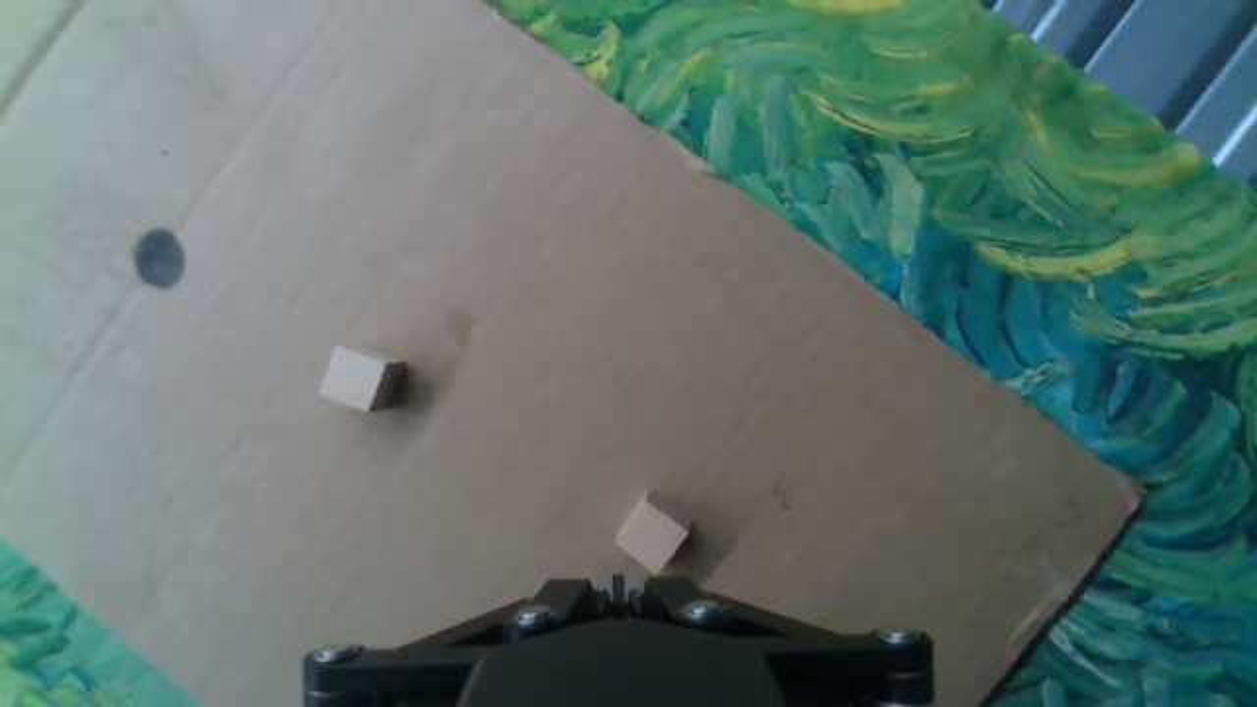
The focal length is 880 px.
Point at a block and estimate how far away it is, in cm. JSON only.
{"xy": [364, 374], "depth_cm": 32.4}
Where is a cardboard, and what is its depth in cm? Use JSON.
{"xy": [425, 207], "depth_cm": 34.1}
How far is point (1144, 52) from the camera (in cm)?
32.4
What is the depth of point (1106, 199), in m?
0.324
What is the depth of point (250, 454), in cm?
34.8
